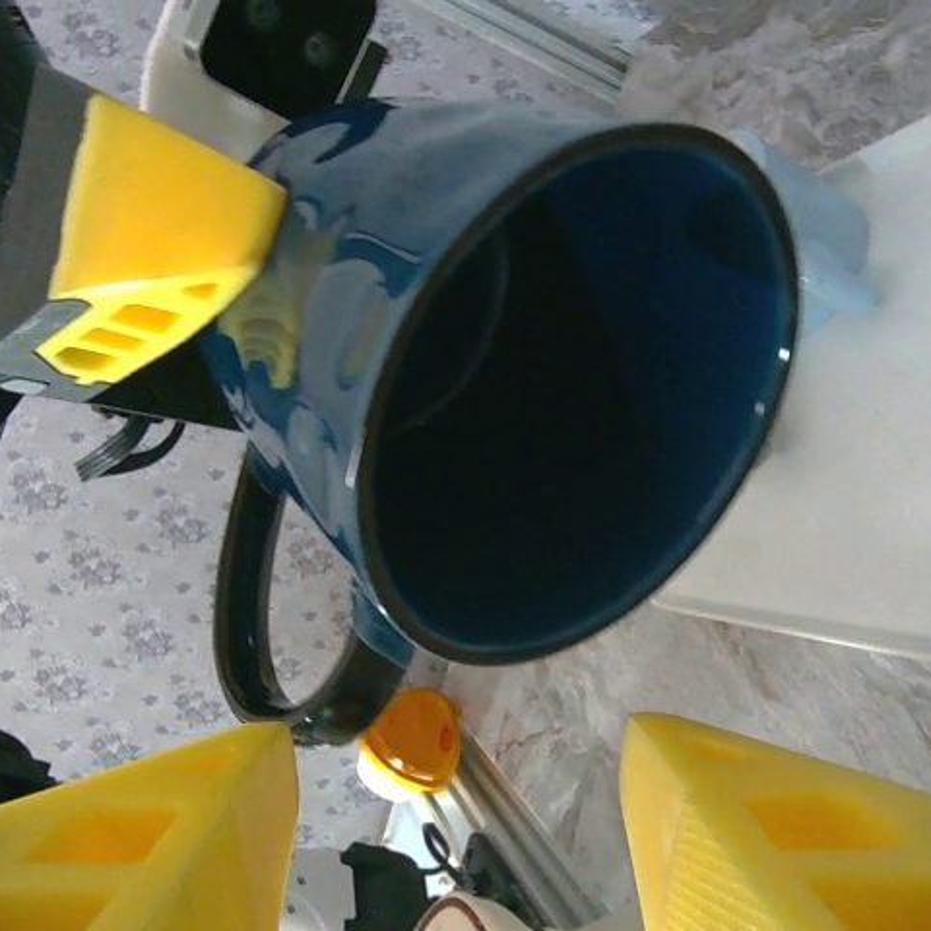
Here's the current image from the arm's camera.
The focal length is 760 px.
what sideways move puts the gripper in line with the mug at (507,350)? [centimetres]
right: 1.2 cm
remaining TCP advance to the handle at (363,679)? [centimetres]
2.8 cm
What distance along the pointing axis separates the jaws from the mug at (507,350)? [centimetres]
9.7 cm
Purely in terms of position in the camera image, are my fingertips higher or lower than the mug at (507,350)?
lower
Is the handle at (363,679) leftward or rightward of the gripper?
left
